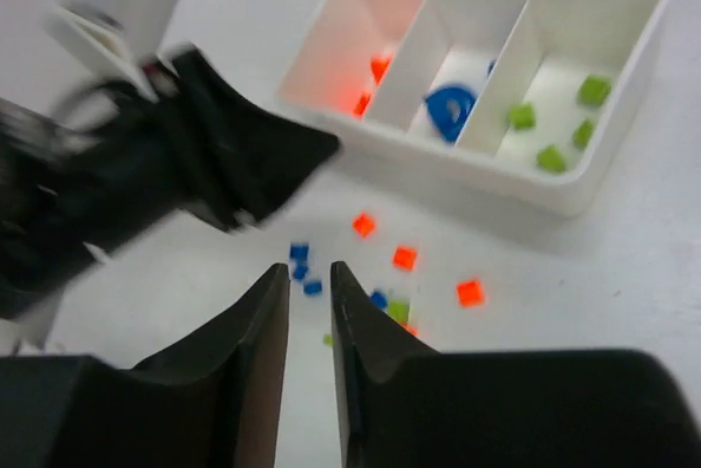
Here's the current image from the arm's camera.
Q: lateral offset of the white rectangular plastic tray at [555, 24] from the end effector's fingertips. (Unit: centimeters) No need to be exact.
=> Roughly 17 cm right for the white rectangular plastic tray at [555, 24].
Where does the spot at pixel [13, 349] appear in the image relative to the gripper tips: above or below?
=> The spot at pixel [13, 349] appears below the gripper tips in the image.
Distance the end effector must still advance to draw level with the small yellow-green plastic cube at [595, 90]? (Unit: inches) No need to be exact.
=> Roughly 8 in.
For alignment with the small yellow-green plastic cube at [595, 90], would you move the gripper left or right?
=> Right!
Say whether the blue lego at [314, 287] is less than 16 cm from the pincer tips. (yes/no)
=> No.
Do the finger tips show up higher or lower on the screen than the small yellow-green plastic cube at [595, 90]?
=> In the image, the finger tips appear lower than the small yellow-green plastic cube at [595, 90].
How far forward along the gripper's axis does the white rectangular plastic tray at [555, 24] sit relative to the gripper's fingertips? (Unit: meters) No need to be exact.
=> About 0.24 m along the axis.
